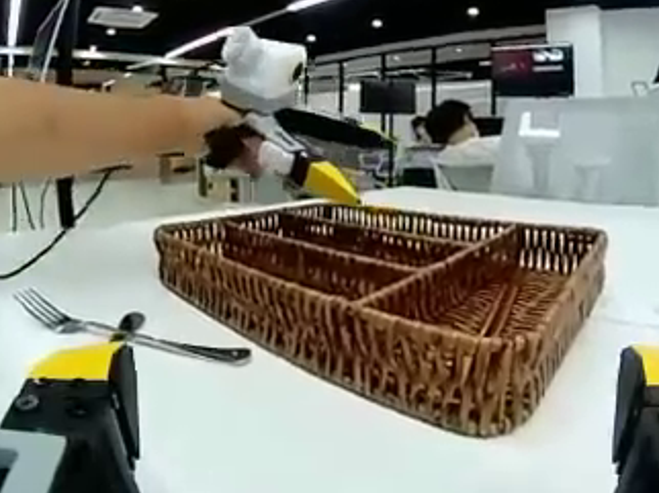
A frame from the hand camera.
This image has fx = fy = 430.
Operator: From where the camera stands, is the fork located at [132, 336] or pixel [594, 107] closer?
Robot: The fork located at [132, 336].
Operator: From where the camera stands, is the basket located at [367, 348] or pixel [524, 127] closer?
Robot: The basket located at [367, 348].
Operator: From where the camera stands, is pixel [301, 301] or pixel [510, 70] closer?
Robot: Pixel [301, 301].
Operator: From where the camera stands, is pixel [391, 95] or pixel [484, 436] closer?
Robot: Pixel [484, 436].
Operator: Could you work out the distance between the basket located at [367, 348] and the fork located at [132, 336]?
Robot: Roughly 182 millimetres in a straight line.
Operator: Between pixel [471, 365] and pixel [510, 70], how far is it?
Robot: Looks like 3281 millimetres.
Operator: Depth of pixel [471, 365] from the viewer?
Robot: The camera is 183 millimetres from pixel [471, 365].
